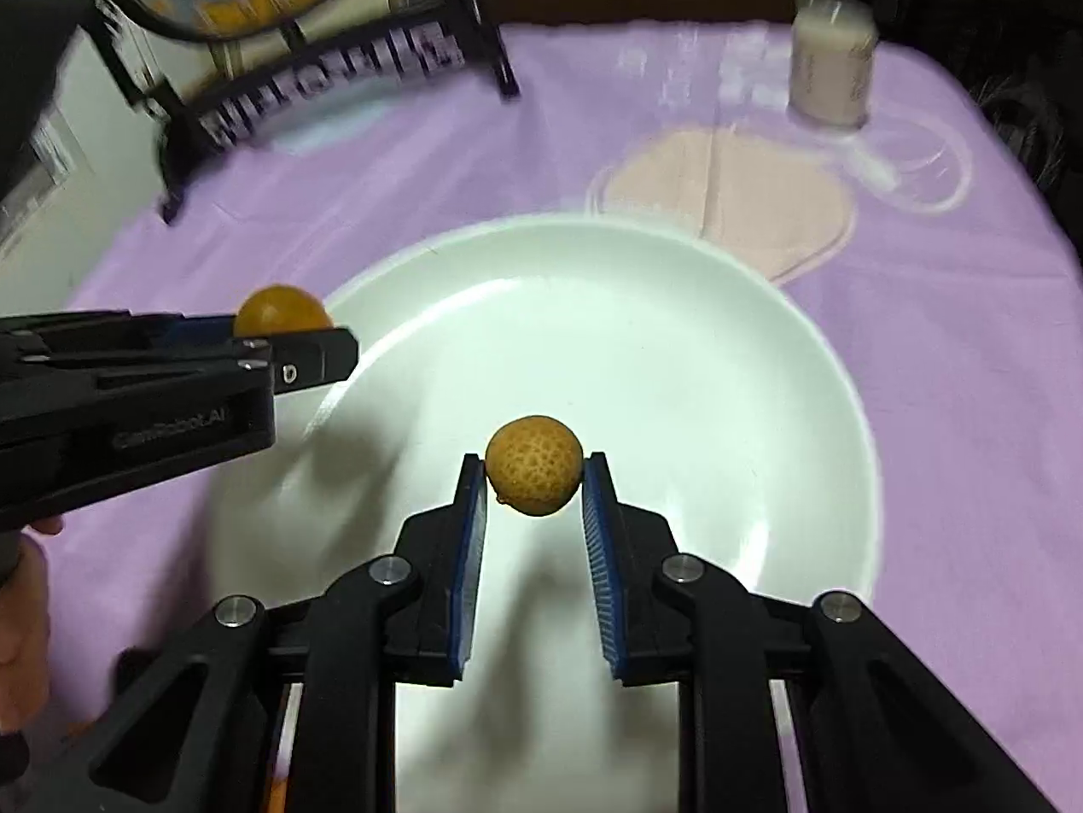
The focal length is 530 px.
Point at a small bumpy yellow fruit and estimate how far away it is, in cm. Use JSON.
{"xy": [533, 459], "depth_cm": 11.2}
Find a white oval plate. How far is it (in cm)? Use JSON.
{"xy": [727, 421], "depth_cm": 19.8}
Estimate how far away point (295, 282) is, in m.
0.314
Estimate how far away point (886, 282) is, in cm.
22.9
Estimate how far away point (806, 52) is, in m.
0.299
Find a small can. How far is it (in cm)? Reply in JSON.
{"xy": [832, 32], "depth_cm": 27.5}
